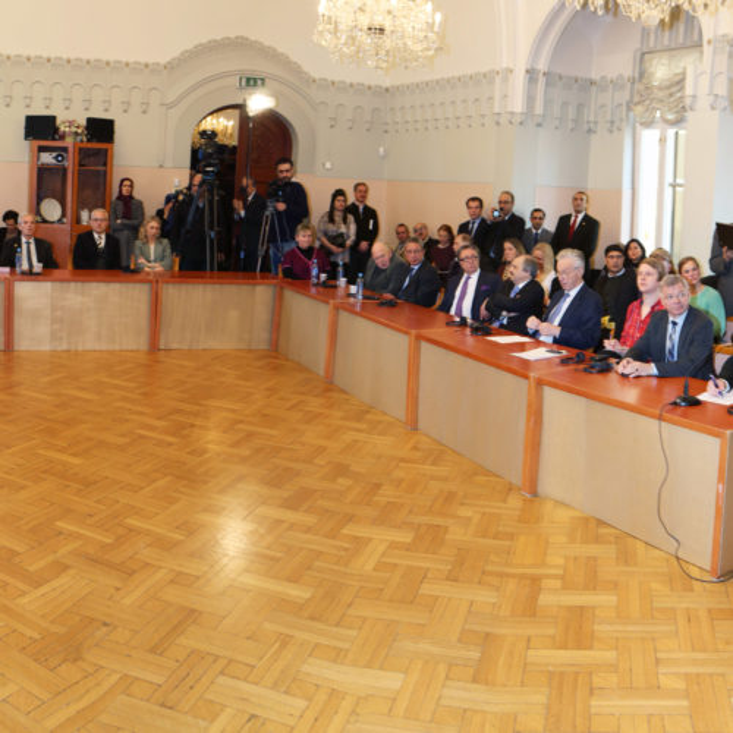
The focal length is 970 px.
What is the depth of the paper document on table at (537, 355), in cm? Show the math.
Opposite edges: (516, 356), (565, 350)
Physical size across the view ≈ 32.0 cm
Apparent size = √((565 − 516)² + (356 − 350)²) = 49 px
Depth = focal length × physical size / apparent size = 970 × 32.0 / 49 = 633.5 cm
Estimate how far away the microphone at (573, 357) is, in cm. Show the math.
Opposite edges: (560, 359), (585, 358)
Physical size across the view ≈ 15.4 cm
Apparent size = √((585 − 560)² + (359 − 358)²) = 25 px
Depth = focal length × physical size / apparent size = 970 × 15.4 / 25 = 597.5 cm
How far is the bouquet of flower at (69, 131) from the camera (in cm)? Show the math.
Opposite edges: (57, 130), (85, 130)
Physical size across the view ≈ 36.4 cm
Apparent size = 85 − 57 = 28 px
Depth = focal length × physical size / apparent size = 970 × 36.4 / 28 = 1261.0 cm
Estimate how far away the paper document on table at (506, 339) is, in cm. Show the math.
Opposite edges: (487, 339), (530, 339)
Physical size across the view ≈ 30.1 cm
Apparent size = 530 − 487 = 43 px
Depth = focal length × physical size / apparent size = 970 × 30.1 / 43 = 679.0 cm
